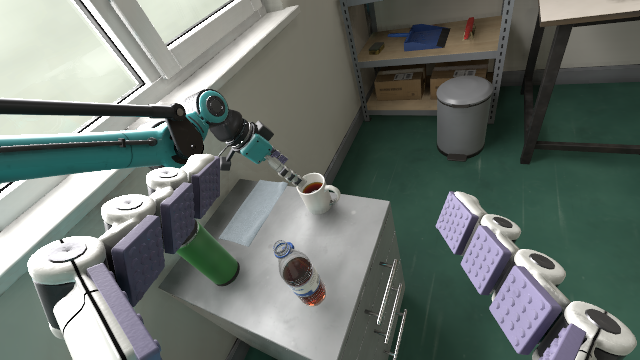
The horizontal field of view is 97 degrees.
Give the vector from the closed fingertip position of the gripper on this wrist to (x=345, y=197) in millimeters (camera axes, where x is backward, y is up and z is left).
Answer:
(-685, -44, -67)

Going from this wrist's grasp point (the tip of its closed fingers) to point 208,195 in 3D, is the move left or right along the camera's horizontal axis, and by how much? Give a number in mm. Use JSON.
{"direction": "left", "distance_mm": 58}

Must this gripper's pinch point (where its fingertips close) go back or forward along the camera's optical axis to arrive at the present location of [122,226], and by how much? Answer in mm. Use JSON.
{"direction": "back", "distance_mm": 64}

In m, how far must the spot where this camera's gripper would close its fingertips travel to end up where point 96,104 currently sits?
0.326

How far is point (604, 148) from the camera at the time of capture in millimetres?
1251

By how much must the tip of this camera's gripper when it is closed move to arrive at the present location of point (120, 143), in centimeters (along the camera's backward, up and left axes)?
(-23.0, 5.5, 27.1)

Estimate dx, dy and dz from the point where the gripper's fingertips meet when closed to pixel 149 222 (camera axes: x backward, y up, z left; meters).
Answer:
(0.060, -0.007, 0.060)

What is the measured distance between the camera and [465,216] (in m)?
0.129

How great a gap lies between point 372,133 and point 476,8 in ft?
3.014

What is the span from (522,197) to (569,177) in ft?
0.781

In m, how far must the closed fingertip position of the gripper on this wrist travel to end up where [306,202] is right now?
0.639

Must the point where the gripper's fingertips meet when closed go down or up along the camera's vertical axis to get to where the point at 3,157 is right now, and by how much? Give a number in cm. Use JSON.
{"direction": "up", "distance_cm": 2.9}

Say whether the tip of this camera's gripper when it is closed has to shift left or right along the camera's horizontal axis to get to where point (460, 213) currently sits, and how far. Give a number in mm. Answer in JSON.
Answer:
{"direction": "right", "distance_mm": 59}

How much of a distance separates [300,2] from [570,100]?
1.609 metres

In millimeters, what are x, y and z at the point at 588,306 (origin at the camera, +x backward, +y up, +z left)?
(-84, -37, -79)

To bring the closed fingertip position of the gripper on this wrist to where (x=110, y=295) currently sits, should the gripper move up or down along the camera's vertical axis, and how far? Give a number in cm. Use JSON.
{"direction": "down", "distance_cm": 1.9}

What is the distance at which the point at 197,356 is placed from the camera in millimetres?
986

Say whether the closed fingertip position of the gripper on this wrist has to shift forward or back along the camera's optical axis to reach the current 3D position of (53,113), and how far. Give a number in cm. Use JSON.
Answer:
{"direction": "forward", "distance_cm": 14.3}

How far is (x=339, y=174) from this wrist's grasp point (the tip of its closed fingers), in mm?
1629

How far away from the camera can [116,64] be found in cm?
222.3
